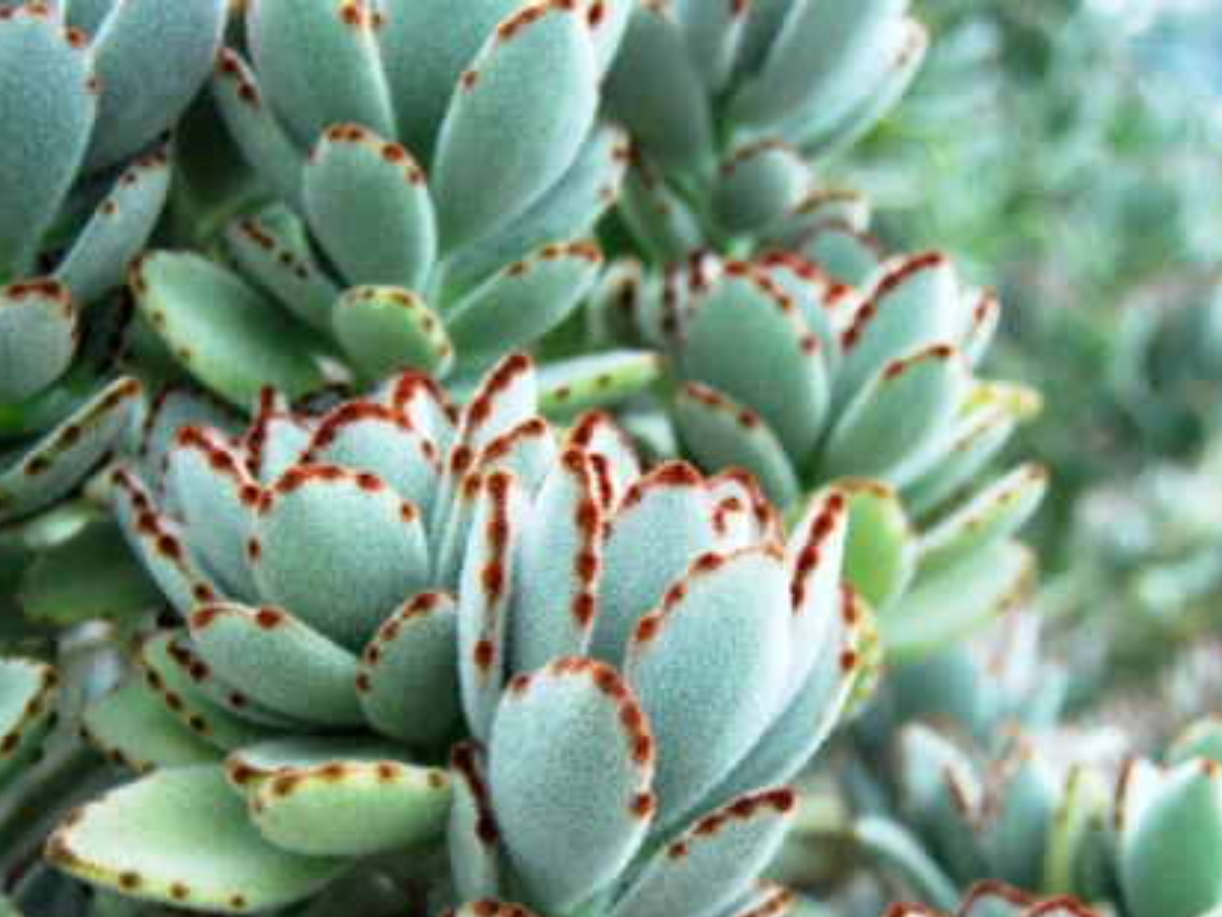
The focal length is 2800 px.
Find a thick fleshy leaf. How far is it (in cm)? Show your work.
Position in the image: (185, 847)
Endpoints: (63, 826), (339, 873)
Apparent size = √((339 − 63)² + (873 − 826)²) = 280 px
Actual size ≈ 4.4 cm
Distance from the camera = focal length × actual size ÷ apparent size = 2800 × 4.4 ÷ 280 = 44.0 cm
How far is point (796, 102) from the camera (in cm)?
57.1
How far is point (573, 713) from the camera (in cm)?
41.5
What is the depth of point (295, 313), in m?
0.522
